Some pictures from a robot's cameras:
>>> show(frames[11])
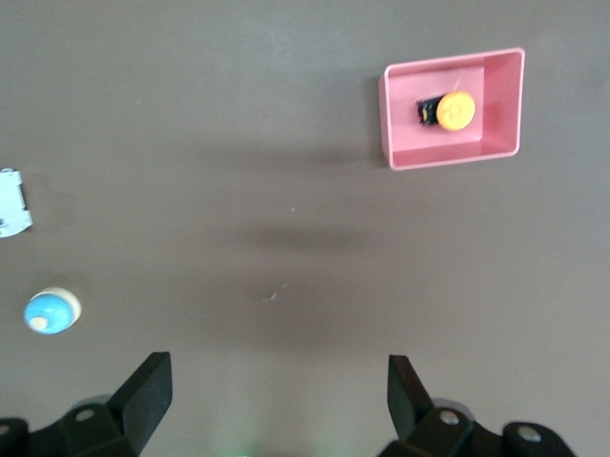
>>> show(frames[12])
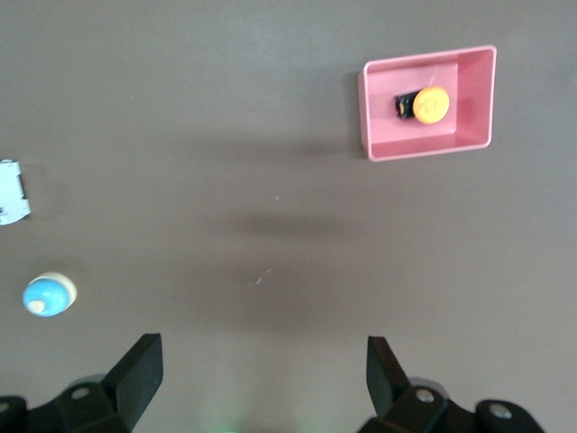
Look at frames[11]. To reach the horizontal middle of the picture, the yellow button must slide left.
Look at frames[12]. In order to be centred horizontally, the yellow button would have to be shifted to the left.
